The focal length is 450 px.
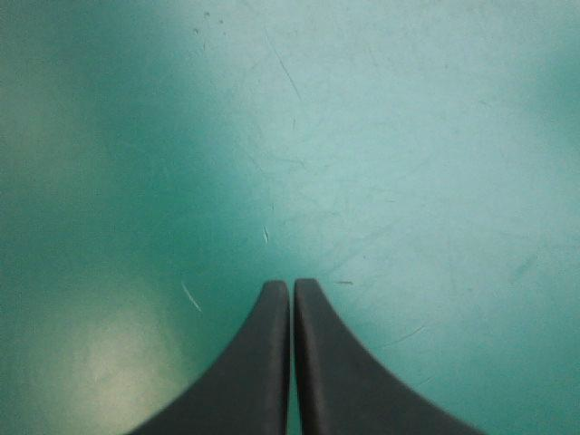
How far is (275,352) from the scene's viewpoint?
0.08 m

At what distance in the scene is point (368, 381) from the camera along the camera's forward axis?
7.2 centimetres

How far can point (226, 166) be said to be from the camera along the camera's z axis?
25.6 centimetres

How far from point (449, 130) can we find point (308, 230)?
98 millimetres

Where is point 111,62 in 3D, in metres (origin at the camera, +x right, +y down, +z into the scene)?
(-0.104, -0.079, 0.268)

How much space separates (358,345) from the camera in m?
0.09

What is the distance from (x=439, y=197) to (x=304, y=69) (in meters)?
0.11

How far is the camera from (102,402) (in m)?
0.23

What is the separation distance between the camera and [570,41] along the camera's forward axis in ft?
0.86

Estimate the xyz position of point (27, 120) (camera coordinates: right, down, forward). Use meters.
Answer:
(-0.150, -0.043, 0.263)

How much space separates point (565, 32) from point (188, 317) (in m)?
0.27

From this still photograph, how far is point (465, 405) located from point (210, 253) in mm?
154

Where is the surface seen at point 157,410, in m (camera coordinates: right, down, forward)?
(-0.067, 0.111, 0.233)

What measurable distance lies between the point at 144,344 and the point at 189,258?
5.0 centimetres

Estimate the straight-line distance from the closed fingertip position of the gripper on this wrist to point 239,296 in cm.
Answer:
12.8

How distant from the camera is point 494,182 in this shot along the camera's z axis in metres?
0.25

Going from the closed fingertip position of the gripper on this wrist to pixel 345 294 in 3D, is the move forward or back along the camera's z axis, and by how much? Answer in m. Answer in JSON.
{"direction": "forward", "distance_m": 0.122}

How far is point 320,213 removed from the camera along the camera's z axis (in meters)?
0.25

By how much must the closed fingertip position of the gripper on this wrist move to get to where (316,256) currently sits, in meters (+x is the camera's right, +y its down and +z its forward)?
(0.015, 0.002, 0.126)

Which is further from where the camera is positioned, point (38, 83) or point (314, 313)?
point (38, 83)

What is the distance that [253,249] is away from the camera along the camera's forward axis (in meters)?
0.25

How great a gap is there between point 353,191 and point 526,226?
9.4 cm

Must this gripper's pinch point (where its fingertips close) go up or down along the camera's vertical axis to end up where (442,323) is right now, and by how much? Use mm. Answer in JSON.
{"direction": "down", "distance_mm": 37}

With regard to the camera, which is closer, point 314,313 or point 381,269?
point 314,313

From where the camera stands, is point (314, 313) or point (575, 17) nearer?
point (314, 313)
